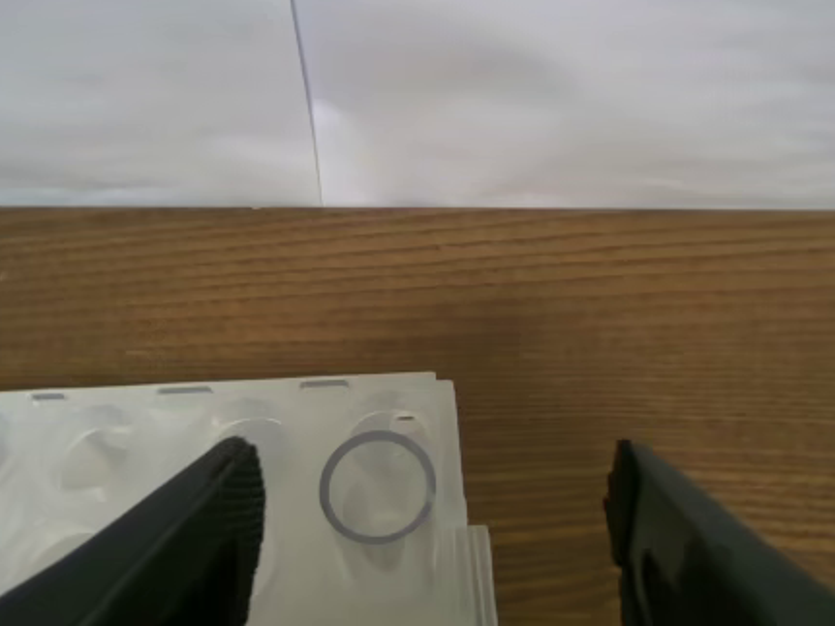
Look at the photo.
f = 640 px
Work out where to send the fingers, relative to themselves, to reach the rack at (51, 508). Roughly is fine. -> 0.08 metres left, 0.03 metres down, 0.02 metres forward
